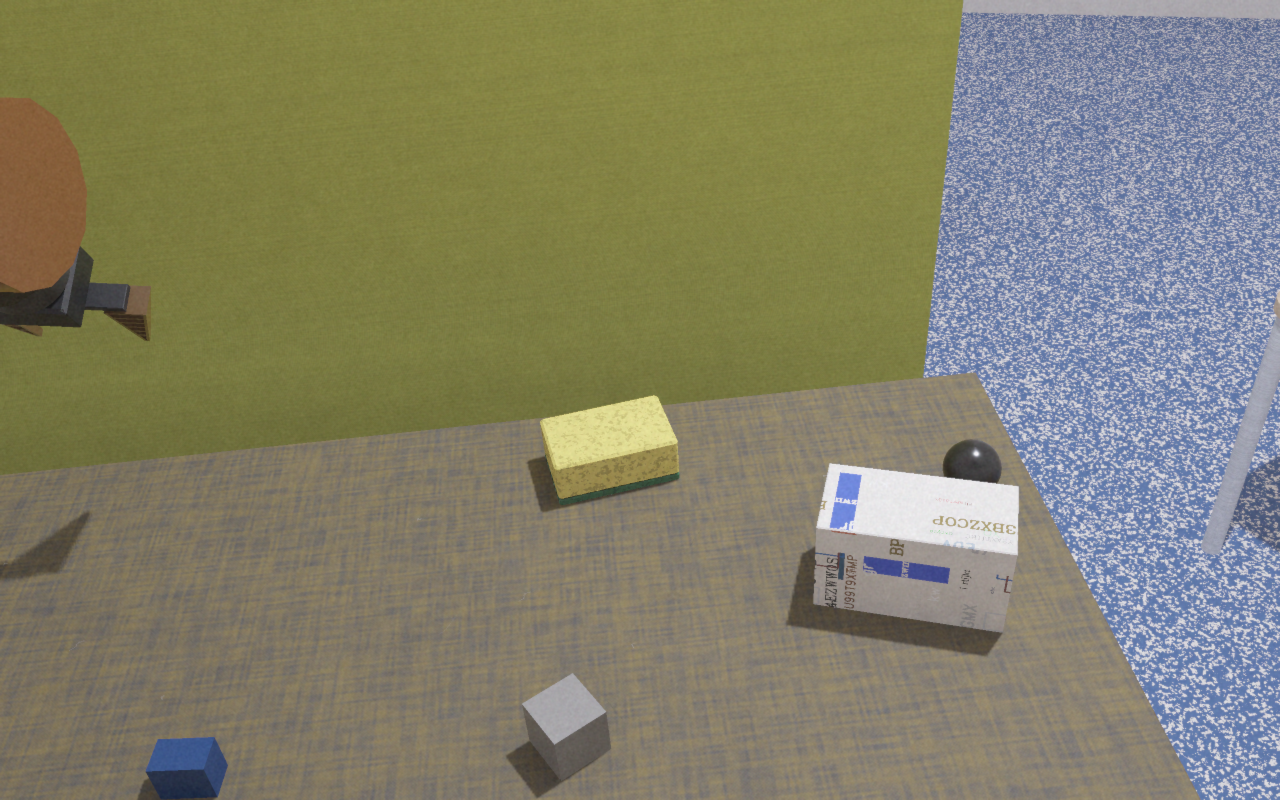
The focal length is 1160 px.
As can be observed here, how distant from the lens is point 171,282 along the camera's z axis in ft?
3.473

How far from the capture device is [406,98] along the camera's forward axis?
3.186 feet

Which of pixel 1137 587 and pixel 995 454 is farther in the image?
pixel 1137 587

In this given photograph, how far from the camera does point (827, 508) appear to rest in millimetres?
771

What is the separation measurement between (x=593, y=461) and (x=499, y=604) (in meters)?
0.130

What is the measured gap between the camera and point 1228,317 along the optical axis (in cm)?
227.1

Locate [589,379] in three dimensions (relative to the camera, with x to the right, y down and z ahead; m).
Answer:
(-0.051, -0.021, 1.167)

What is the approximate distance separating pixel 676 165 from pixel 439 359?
30.3 centimetres

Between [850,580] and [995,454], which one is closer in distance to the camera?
[850,580]

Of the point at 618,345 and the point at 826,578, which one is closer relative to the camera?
the point at 826,578

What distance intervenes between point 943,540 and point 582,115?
19.02 inches

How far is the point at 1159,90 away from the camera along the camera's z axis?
3083 millimetres

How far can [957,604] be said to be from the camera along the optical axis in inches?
30.24

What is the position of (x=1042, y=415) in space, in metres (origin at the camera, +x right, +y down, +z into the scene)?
(0.719, 0.028, 2.077)

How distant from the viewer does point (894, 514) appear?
0.762m

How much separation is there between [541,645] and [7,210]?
0.417 m

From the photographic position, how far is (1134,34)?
11.108ft
